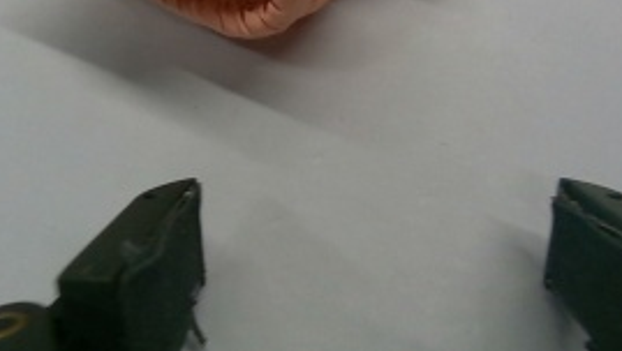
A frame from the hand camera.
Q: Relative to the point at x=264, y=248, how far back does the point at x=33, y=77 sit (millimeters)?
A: The offset in depth of the point at x=33, y=77 relative to the point at x=264, y=248 is 26 mm.
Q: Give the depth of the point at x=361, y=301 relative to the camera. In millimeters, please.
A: Along the camera's viewing axis, the point at x=361, y=301 is 119 mm out.
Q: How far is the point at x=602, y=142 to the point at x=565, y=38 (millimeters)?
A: The direct distance between the point at x=602, y=142 and the point at x=565, y=38 works out to 40 mm.
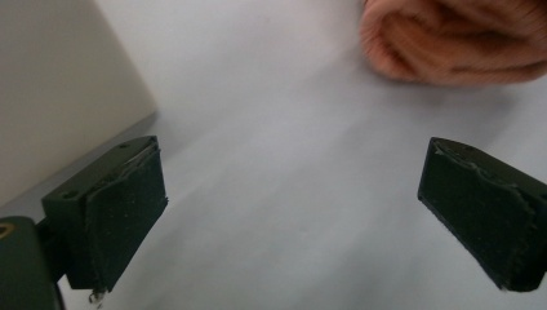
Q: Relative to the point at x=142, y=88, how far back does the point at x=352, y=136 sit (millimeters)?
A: The offset in depth of the point at x=352, y=136 relative to the point at x=142, y=88 is 21 mm.
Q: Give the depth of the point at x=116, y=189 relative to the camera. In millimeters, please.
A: Along the camera's viewing axis, the point at x=116, y=189 is 67 mm out.
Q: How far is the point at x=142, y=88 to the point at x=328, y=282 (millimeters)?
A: The direct distance between the point at x=142, y=88 and the point at x=328, y=282 works out to 114 mm.
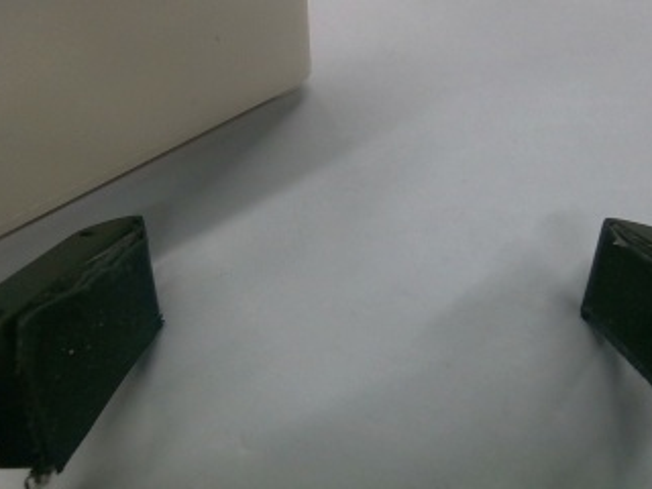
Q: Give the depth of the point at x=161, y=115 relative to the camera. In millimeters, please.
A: Along the camera's viewing axis, the point at x=161, y=115 is 100 mm out.
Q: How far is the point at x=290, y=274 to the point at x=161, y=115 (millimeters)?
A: The direct distance between the point at x=290, y=274 and the point at x=161, y=115 works out to 46 mm.
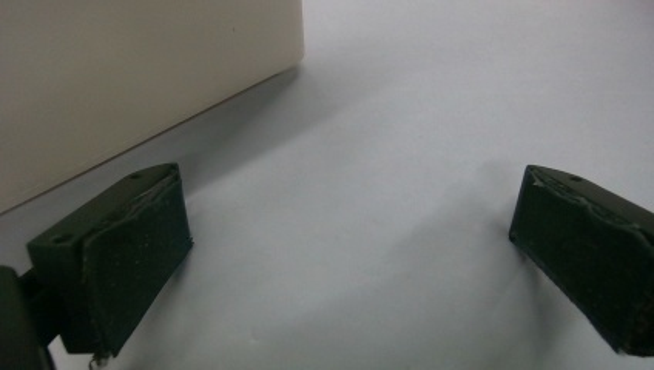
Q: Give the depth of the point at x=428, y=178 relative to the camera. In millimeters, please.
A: Along the camera's viewing axis, the point at x=428, y=178 is 104 mm out.
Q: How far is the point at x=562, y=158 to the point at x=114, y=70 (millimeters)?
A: The direct distance between the point at x=562, y=158 and the point at x=114, y=70 works out to 130 mm.
